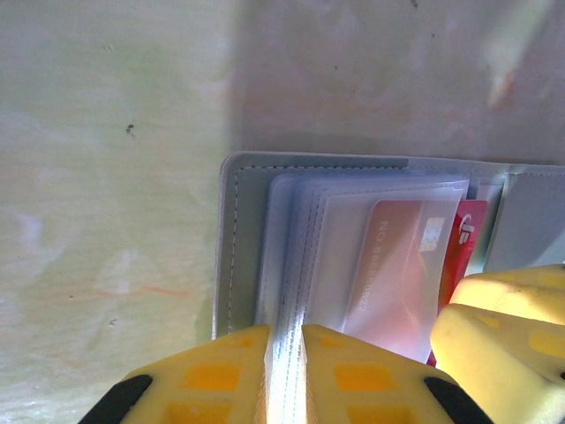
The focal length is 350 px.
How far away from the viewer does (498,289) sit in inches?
4.37

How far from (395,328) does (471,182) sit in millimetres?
56

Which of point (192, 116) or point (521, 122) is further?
point (521, 122)

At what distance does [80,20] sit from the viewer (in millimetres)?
63

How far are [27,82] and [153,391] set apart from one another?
0.197 ft

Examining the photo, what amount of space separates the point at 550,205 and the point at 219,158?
14.3 centimetres

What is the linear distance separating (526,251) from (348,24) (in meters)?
0.127

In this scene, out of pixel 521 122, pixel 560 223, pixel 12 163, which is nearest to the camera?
pixel 12 163

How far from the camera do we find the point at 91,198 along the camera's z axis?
0.240 feet

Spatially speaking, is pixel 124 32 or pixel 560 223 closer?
pixel 124 32

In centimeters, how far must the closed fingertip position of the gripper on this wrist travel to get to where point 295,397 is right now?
2.7

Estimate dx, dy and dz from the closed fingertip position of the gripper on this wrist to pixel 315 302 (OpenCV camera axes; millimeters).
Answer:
(8, -5, -2)

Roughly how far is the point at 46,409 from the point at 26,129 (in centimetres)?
6.7

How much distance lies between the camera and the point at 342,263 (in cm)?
9.2

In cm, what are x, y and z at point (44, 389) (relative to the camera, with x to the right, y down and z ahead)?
(-5.7, 4.3, 8.2)

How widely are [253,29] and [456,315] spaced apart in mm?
91

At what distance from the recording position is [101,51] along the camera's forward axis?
6.6 centimetres

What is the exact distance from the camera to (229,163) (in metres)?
0.083

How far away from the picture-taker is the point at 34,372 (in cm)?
8.0

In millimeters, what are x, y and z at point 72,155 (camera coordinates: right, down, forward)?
(-42, -11, 69)

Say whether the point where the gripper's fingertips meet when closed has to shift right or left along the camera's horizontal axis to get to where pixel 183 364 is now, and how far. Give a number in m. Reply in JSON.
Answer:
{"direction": "left", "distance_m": 0.021}

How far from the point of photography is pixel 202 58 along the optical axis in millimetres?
74

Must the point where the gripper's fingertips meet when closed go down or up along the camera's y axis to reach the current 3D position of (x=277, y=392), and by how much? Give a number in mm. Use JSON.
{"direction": "down", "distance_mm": 24}

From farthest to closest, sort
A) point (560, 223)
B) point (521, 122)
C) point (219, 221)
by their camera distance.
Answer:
point (560, 223), point (521, 122), point (219, 221)

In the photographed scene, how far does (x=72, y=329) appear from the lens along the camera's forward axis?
8.0cm

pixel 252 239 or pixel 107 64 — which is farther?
pixel 252 239

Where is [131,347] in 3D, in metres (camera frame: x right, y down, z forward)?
(-0.039, 0.035, 0.088)
